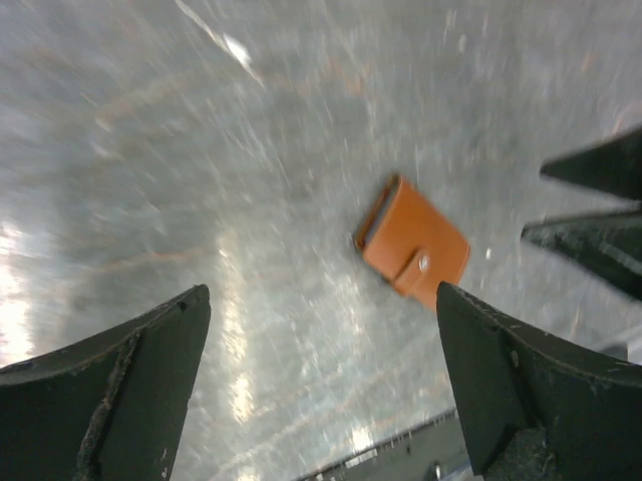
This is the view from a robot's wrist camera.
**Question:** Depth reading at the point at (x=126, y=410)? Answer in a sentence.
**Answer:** Seen from the camera, the point at (x=126, y=410) lies at a depth of 8.6 cm.

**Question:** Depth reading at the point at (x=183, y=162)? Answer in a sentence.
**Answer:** Seen from the camera, the point at (x=183, y=162) lies at a depth of 23.7 cm.

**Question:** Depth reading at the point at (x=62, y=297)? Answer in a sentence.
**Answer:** Seen from the camera, the point at (x=62, y=297) lies at a depth of 20.9 cm.

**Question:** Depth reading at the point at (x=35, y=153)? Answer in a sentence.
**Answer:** Seen from the camera, the point at (x=35, y=153) lies at a depth of 19.9 cm.

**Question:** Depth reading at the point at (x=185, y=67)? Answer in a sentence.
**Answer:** Seen from the camera, the point at (x=185, y=67) lies at a depth of 23.4 cm.

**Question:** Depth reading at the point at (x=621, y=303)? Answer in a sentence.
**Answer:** Seen from the camera, the point at (x=621, y=303) lies at a depth of 57.1 cm.

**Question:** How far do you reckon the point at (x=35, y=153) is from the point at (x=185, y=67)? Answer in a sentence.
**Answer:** distance from the point at (x=35, y=153) to the point at (x=185, y=67) is roughly 9.4 cm

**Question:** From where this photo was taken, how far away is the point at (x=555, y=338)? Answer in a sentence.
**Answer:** The camera sees the point at (x=555, y=338) at a depth of 9.3 cm.

